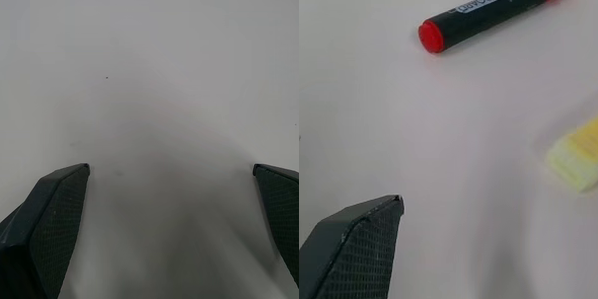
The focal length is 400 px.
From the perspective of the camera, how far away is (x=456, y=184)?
0.554ft

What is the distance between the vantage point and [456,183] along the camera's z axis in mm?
169

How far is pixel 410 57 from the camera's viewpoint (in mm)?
227

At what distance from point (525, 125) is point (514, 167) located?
28 mm

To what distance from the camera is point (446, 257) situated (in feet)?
0.478

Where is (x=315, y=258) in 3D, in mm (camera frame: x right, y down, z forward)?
(-22, 18, 68)

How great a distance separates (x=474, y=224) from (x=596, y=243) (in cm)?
4.8

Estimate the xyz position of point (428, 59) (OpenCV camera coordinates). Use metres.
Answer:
(-0.010, -0.049, 0.226)

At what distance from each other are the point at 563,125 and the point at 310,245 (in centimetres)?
14.8

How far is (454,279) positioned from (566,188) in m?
0.062

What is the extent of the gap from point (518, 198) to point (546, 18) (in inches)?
5.69

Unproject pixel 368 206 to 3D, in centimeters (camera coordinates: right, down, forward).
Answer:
(-1.7, 1.3, 9.1)

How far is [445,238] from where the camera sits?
0.151 m

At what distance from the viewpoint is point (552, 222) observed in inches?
6.11

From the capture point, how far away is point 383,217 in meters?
0.091

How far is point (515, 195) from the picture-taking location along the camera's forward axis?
16.5 centimetres

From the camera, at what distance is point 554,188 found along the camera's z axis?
167 millimetres

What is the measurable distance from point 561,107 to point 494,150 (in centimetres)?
4.6
